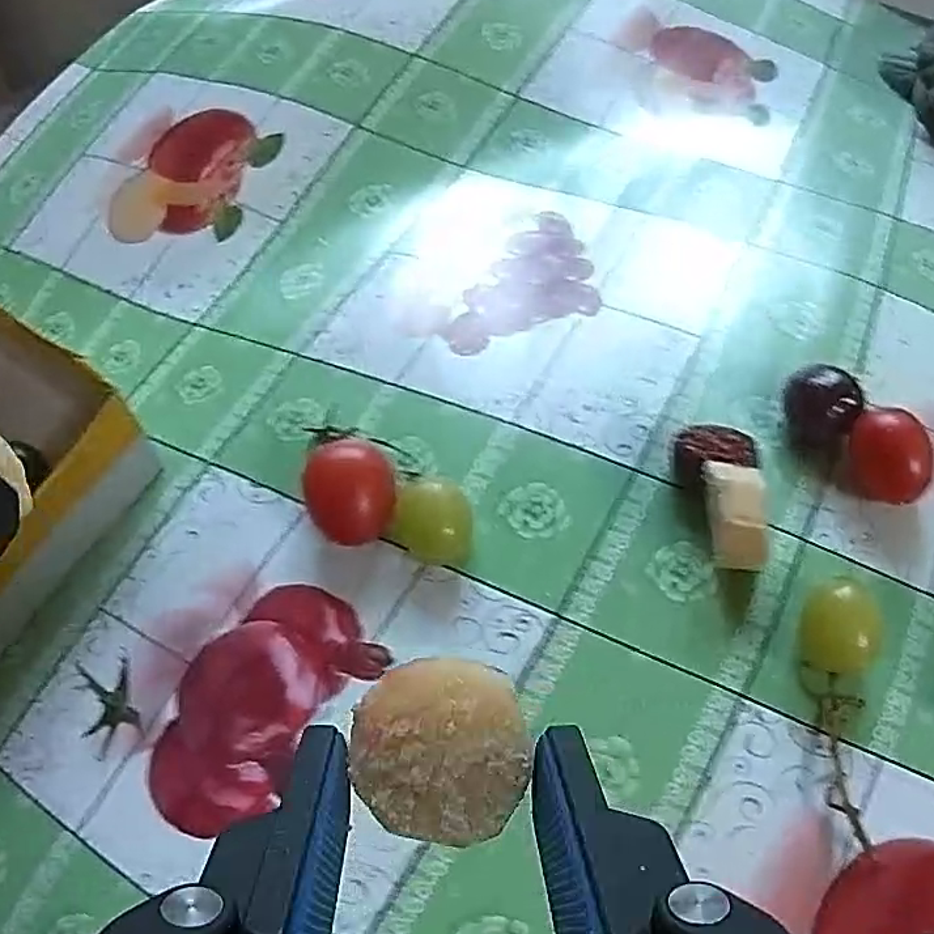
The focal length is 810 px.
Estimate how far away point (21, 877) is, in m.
0.22
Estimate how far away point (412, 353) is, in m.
0.30
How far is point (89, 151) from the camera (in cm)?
38.3
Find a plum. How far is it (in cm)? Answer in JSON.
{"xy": [822, 406], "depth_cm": 24.3}
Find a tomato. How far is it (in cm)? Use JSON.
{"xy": [348, 491], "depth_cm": 24.8}
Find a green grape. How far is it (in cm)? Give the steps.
Pixel: (433, 519)
Edge pixels: (423, 562), (443, 481)
Apparent size = sqrt((443 - 423)^2 + (562 - 481)^2) = 83 px
Physical size: about 2.6 cm
Depth = focal length * physical size / apparent size = 810 * 2.6 / 83 = 25.4 cm
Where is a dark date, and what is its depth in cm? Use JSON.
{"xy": [710, 448], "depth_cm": 24.2}
